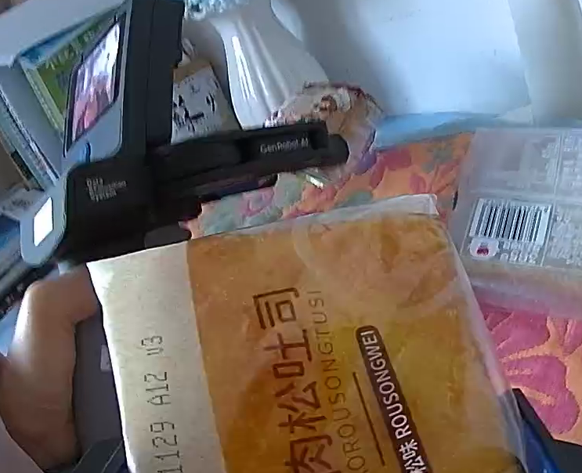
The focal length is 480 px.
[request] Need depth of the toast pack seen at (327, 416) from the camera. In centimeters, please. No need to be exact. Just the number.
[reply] 9
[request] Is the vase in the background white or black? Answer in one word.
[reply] White
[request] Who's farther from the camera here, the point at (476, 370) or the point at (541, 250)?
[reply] point at (541, 250)
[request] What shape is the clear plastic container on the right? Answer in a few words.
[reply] Rectangular, like a box
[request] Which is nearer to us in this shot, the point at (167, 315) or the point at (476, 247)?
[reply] point at (167, 315)
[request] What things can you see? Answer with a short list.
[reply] Packaged toast, black handheld device, hand, vase, clear plastic container, books, patterned cloth
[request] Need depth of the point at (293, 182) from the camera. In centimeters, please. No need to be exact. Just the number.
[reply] 31
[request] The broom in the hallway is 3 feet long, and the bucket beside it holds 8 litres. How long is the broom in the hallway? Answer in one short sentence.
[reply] The broom is 3 feet long.
